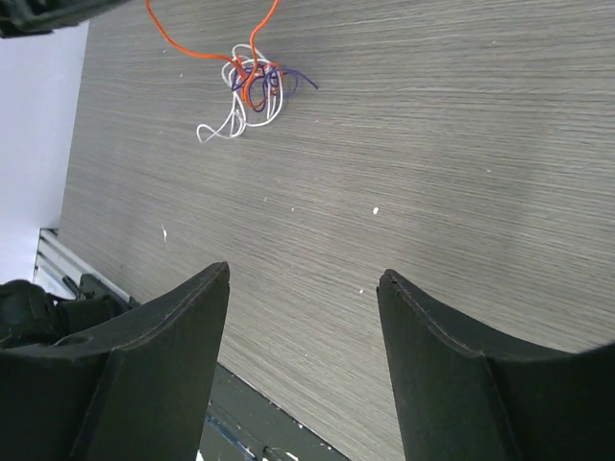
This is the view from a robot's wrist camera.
Seen from the camera, which is farther off, the surface at x=41, y=258 or the surface at x=494, y=140?
the surface at x=41, y=258
Seen from the camera, which is farther off, the surface at x=594, y=368 or the surface at x=86, y=171?
the surface at x=86, y=171
Seen from the camera, which is farther off, the surface at x=187, y=208 or the surface at x=276, y=47?
the surface at x=187, y=208
Tell me the distance from the viewpoint to the surface at x=440, y=44. (in centimetres)
25.5 cm
